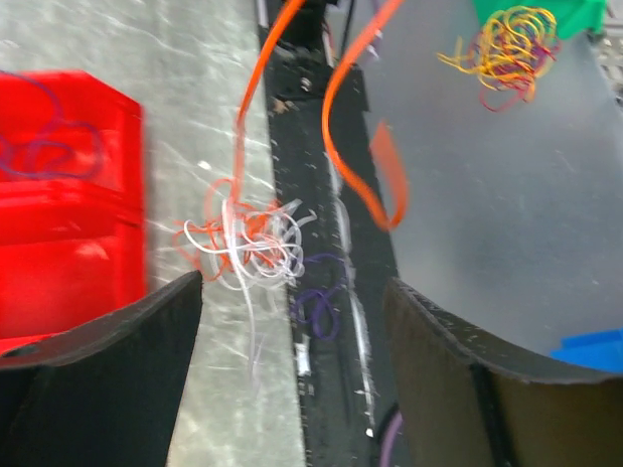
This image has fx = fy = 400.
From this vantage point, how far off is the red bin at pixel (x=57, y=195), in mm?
307
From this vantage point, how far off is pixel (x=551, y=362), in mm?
73
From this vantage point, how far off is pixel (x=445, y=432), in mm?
83
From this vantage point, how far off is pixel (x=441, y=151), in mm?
481
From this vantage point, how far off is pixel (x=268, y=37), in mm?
482
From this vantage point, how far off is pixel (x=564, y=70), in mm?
565
